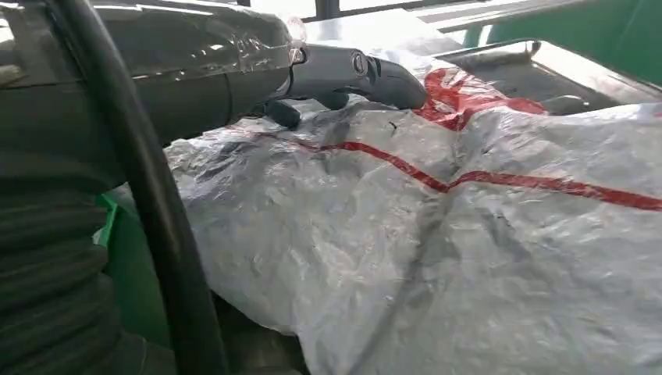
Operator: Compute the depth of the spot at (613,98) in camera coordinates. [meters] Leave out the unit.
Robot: 0.247
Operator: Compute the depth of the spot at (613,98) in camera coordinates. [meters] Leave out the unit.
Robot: 0.247
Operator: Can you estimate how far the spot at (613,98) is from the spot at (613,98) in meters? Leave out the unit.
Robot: 0.001
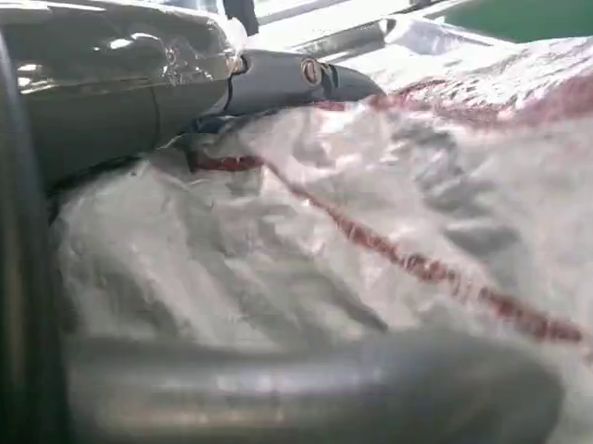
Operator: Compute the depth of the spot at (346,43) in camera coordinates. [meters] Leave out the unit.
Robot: 0.260
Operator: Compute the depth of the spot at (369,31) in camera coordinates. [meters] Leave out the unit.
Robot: 0.263
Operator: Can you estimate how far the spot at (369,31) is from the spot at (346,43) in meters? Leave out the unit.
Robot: 0.018
